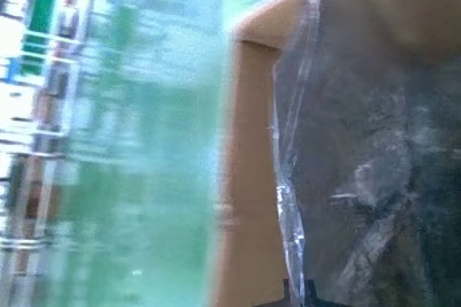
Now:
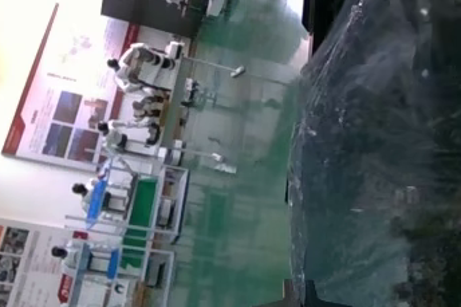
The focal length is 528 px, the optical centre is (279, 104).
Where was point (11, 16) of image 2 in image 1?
out of view
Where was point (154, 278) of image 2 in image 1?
[57, 87]
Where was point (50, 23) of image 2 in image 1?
out of view
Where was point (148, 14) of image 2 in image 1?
out of view
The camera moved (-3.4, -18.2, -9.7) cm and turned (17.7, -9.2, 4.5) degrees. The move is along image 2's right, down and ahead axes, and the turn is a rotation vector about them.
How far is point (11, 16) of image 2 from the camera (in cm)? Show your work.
Match in image 1: out of view, so can't triangulate
Depth by eye ~ 796.7 cm
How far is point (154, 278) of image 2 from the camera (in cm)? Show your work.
Match in image 1: (57, 87)
Lens distortion: small
Without the rotation = (57, 87) rotated by (-17.7, 9.2, -4.5) degrees = (150, 265)
Shift in y = 265 - 278 = -13 px
Pixels from centre = 265 - 104 = 161 px
Depth = (focal length * move down - pixels from centre * move ahead) / shift = (528 * (-18.2) - 161 * (-9.7)) / (-13) = (-9609.6 - (-1561.7)) / (-13) = -8047.9 / (-13) = 619.1 cm
